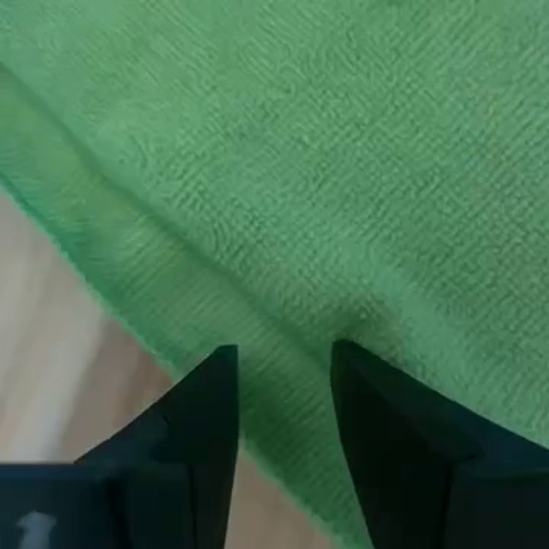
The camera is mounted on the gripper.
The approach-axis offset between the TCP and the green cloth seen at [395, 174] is 2.2 cm.
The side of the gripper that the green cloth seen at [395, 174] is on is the right.
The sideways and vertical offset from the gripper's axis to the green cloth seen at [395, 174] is 2.8 cm to the right and 3.9 cm up.
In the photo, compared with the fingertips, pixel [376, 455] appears lower.
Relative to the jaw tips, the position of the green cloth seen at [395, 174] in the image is higher.
